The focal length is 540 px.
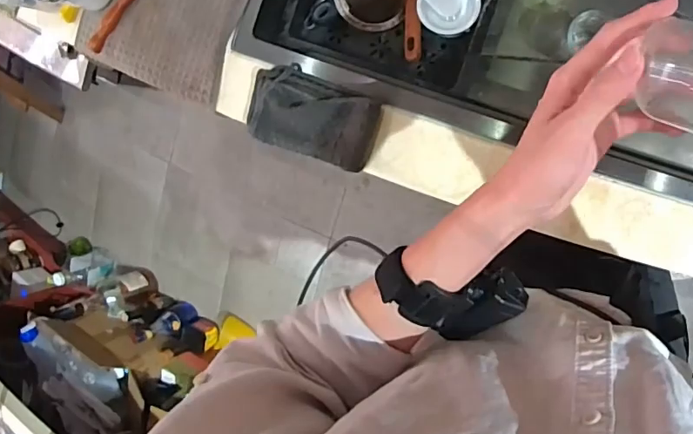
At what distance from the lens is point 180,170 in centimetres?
152.4

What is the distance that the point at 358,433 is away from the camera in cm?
25.3

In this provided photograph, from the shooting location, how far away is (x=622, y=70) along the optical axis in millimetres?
240

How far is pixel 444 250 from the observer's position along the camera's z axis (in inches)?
12.79

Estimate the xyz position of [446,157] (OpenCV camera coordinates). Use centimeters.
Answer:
(9.7, -5.8, 51.4)

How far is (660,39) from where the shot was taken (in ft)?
0.86

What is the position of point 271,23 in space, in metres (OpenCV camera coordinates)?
(-0.092, -0.213, 0.579)

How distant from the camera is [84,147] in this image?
165.4 centimetres

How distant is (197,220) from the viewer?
147.0 centimetres

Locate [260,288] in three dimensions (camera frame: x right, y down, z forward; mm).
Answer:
(-244, 204, 1483)

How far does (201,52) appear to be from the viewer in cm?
56.8

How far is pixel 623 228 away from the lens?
48.1cm

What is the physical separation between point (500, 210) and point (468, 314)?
95mm

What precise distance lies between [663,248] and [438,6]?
0.36 m
